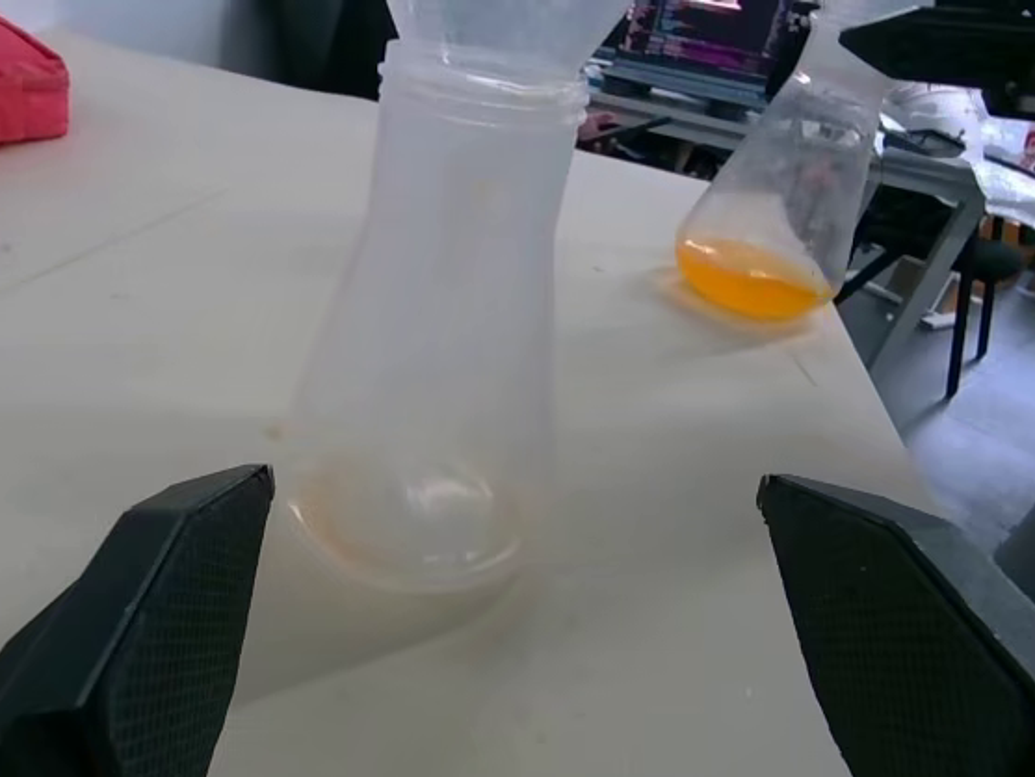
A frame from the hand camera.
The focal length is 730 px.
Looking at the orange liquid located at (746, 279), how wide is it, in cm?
Around 3.6 centimetres
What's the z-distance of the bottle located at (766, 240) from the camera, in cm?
Around 41.2 centimetres
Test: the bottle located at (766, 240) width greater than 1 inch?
Yes
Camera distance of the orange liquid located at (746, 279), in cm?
Around 41.7 centimetres
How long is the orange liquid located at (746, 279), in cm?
Around 8.7 centimetres
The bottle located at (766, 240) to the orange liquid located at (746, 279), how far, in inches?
Around 0.9 inches
